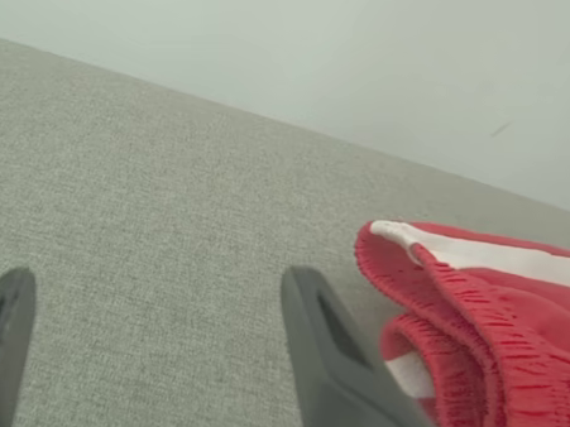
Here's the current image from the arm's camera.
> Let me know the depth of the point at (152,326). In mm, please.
Approximately 224 millimetres
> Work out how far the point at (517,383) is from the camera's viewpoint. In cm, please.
Approximately 19.9 centimetres
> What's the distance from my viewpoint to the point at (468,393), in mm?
Approximately 223 millimetres
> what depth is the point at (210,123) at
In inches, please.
Approximately 16.0 inches
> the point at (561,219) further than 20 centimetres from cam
Yes
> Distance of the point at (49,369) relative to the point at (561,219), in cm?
Approximately 37.9 centimetres
